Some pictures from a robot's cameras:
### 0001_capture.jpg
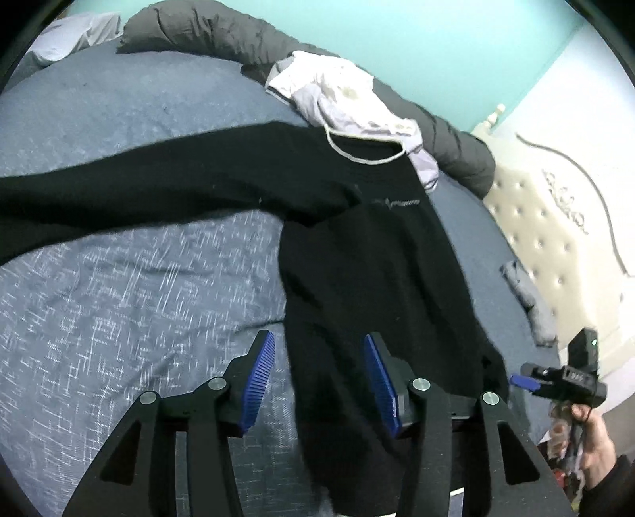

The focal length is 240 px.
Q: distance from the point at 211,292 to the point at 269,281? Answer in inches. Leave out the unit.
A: 2.3
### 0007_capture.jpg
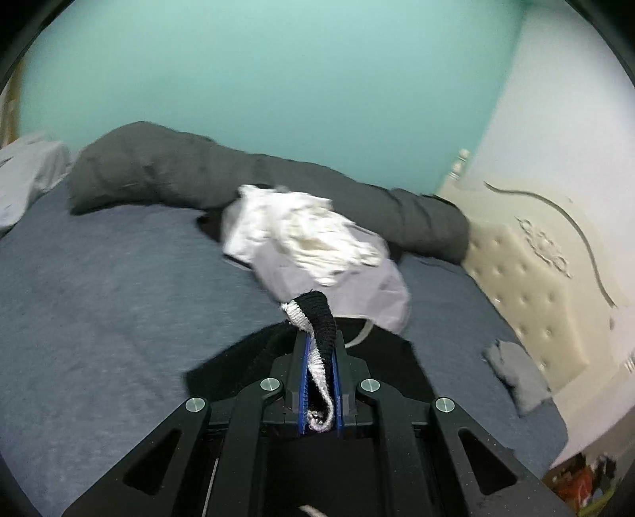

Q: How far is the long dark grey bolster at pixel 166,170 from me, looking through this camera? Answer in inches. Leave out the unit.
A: 23.6
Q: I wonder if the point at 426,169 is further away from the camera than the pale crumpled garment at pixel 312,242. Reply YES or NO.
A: YES.
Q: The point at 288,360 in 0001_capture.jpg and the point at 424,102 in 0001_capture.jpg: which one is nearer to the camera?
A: point at 288,360 in 0001_capture.jpg
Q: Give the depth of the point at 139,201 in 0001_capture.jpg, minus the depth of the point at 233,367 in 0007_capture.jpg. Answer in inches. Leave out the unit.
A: -8.6
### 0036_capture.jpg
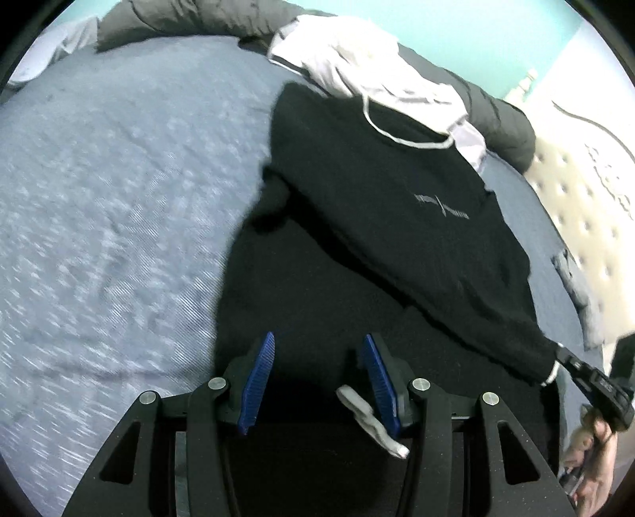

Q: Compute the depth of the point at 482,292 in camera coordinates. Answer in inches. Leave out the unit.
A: 7.9
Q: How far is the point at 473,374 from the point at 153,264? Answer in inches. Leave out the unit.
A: 10.3
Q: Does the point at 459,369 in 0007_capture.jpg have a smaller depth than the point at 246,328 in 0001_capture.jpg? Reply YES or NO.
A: NO.
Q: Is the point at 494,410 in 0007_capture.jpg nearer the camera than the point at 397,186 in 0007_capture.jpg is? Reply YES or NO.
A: YES.
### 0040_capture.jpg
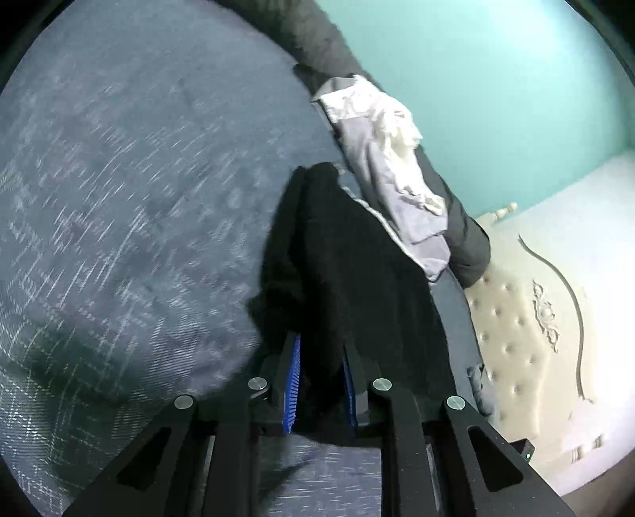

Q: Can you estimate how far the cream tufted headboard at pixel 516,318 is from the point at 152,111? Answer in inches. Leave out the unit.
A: 51.7
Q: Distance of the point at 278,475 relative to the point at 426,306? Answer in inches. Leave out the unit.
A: 13.4
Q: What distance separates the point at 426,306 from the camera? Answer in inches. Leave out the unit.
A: 14.7
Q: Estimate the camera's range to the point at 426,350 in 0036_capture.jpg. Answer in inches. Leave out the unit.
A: 6.5
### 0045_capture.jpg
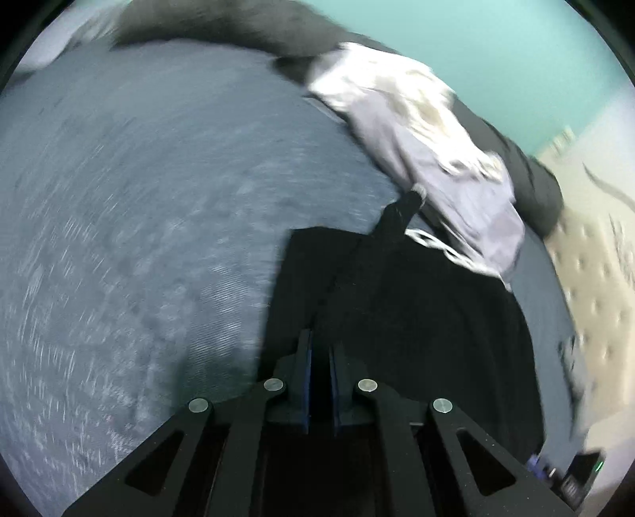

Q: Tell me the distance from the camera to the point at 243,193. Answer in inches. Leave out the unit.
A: 7.8
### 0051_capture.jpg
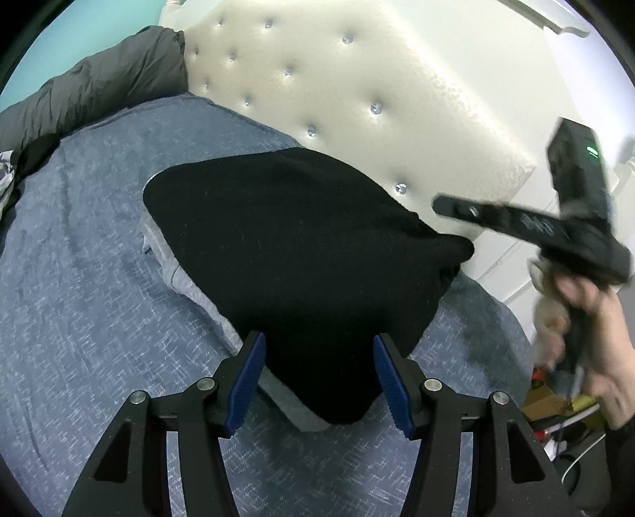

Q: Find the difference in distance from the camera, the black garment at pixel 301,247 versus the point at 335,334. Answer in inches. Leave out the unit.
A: 1.5
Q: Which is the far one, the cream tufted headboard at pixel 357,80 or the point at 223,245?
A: cream tufted headboard at pixel 357,80
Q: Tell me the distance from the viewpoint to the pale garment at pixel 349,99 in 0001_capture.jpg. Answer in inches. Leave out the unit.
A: 21.7
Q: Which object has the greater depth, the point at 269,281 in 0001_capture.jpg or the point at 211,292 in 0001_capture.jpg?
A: point at 269,281 in 0001_capture.jpg
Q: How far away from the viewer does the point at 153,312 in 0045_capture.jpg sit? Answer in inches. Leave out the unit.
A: 4.9
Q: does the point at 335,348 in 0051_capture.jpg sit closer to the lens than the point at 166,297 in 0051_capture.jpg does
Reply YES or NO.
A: YES.
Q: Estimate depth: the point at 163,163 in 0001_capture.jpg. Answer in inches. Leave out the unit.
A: 7.7
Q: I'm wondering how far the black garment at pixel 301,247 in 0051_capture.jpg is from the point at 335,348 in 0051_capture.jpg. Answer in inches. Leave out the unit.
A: 2.9
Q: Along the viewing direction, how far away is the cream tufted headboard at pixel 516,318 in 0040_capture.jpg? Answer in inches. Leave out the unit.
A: 33.1
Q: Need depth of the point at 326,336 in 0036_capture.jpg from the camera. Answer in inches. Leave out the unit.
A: 5.7
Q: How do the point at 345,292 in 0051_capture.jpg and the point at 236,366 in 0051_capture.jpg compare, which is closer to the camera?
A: point at 236,366 in 0051_capture.jpg
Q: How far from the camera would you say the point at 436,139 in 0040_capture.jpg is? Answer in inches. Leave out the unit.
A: 38.5
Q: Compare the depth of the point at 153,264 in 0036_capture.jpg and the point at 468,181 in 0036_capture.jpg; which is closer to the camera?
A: point at 153,264 in 0036_capture.jpg
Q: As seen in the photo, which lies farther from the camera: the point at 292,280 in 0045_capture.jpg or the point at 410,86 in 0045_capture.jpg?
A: point at 410,86 in 0045_capture.jpg
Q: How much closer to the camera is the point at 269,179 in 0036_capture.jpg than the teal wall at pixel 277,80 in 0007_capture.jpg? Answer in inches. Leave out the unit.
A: 24.0
